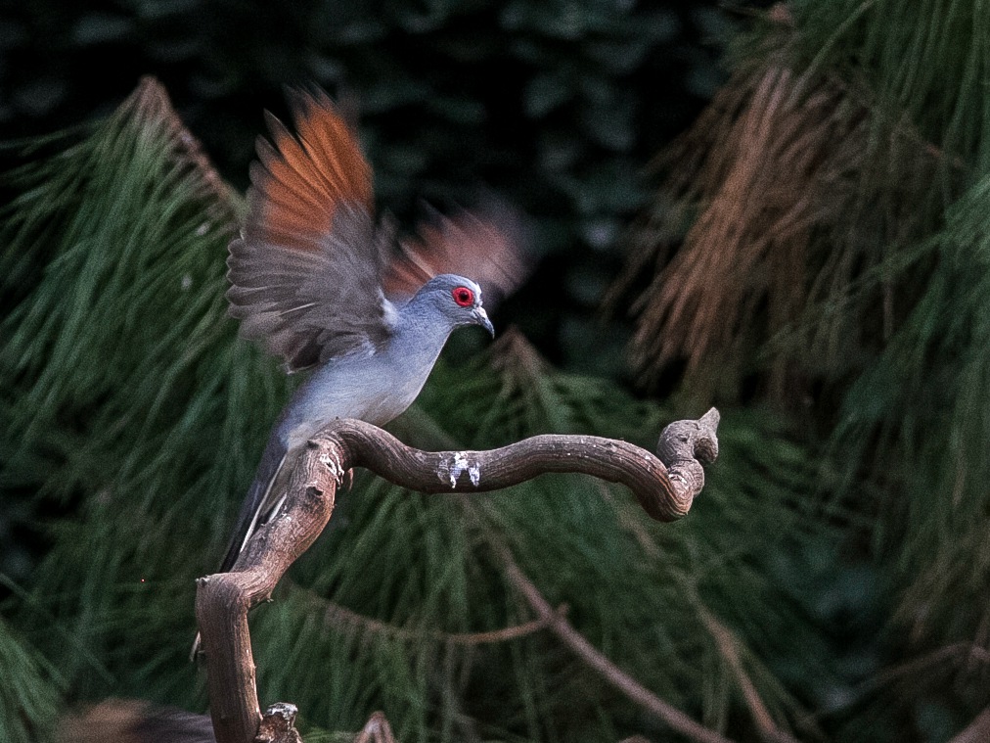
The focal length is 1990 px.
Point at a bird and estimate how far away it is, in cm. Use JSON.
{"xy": [347, 286], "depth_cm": 80.8}
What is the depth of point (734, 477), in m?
1.06
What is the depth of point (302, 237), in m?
0.78
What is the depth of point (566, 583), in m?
1.02
